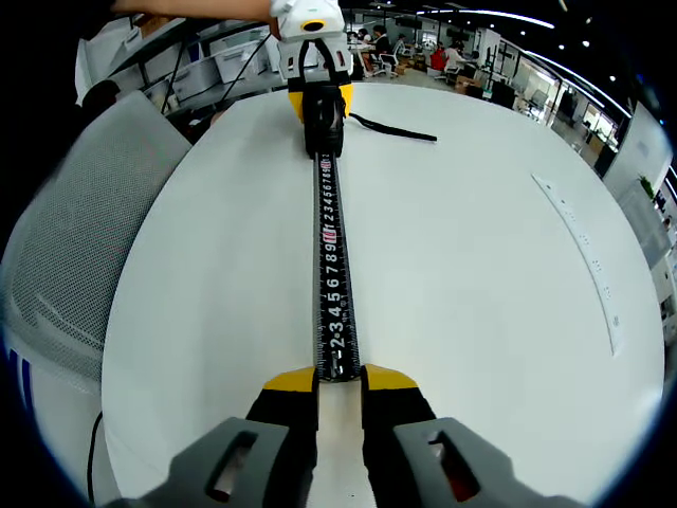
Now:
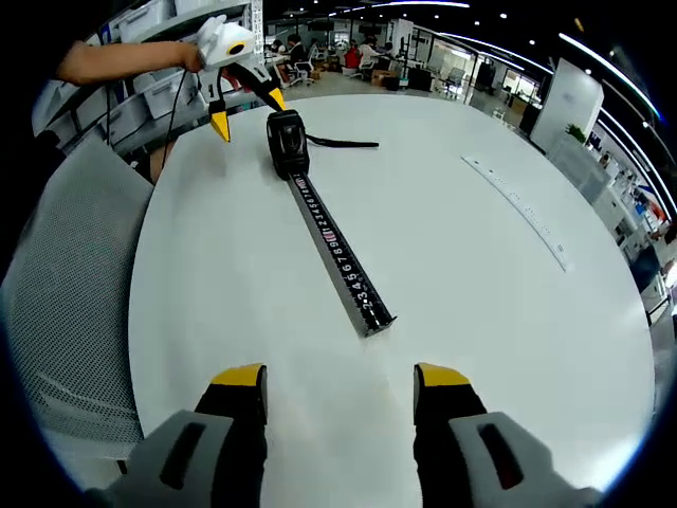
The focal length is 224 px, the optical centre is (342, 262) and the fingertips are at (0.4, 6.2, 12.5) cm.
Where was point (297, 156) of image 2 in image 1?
[330, 133]
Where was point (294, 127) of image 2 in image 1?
[327, 99]
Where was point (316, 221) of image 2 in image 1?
[322, 213]
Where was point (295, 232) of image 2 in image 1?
[303, 217]
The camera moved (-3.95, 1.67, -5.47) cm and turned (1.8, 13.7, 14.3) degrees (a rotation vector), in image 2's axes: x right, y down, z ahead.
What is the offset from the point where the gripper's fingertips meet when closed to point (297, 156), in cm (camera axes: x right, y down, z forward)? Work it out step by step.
Match in image 1: (330, 133)
Lens distortion: large, but it has little effect on this depth
Without the rotation = (330, 133) rotated by (-1.8, -13.7, -14.3) degrees = (243, 149)
Disparity in x = 243 − 297 = -54 px
Pixels from centre = 243 − 342 = -99 px
Depth = (focal length × move right − pixels from centre × move ahead) ÷ disparity = (224 × (-3.95) − (-99) × (-5.47)) ÷ (-54) = (-884.8 − 541.53) ÷ (-54) = -1426.33 ÷ (-54) = 26.4 cm
Right of the camera ≈ -5.8 cm
Down from the camera ≈ -13.7 cm
From the fingertips = (right, down, depth) − fingertips = (-5.8, -13.7, 26.4) − (0.4, 6.2, 12.5) = (-6.2, -19.9, 13.9) cm
Would the fingertips close on that exact spot? no
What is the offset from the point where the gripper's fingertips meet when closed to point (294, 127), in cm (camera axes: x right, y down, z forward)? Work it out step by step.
Match in image 1: (327, 99)
Lens distortion: large, but it has little effect on this depth
Without the rotation = (327, 99) rotated by (-1.8, -13.7, -14.3) degrees = (231, 115)
Disparity in x = 231 − 294 = -63 px
Pixels from centre = 231 − 342 = -111 px
Depth = (focal length × move right − pixels from centre × move ahead) ÷ disparity = (224 × (-3.95) − (-111) × (-5.47)) ÷ (-63) = (-884.8 − 607.17) ÷ (-63) = -1491.97 ÷ (-63) = 23.7 cm
Right of the camera ≈ -5.9 cm
Down from the camera ≈ -16.7 cm
From the fingertips = (right, down, depth) − fingertips = (-5.9, -16.7, 23.7) − (0.4, 6.2, 12.5) = (-6.3, -22.9, 11.2) cm
Would the fingertips close on that exact spot? no
